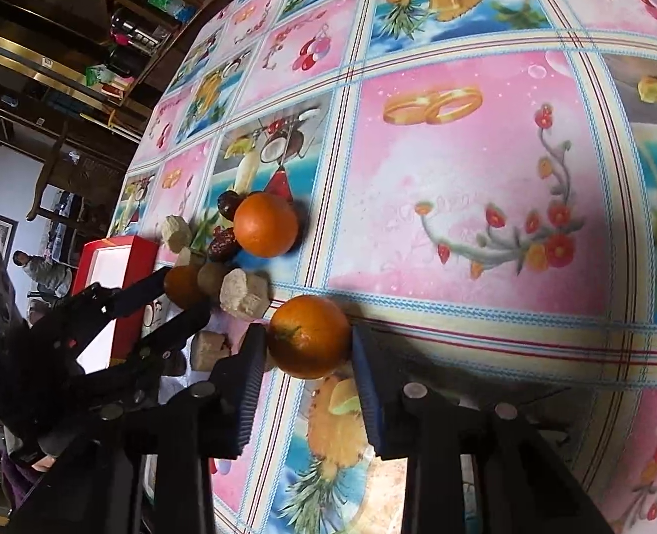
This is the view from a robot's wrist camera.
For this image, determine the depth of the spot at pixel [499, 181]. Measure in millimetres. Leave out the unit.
107
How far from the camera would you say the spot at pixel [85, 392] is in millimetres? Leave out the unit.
124
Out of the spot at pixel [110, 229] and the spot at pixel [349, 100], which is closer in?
spot at pixel [349, 100]
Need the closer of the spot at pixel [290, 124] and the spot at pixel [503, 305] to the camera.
spot at pixel [503, 305]
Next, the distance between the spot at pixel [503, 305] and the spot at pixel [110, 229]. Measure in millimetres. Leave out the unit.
521
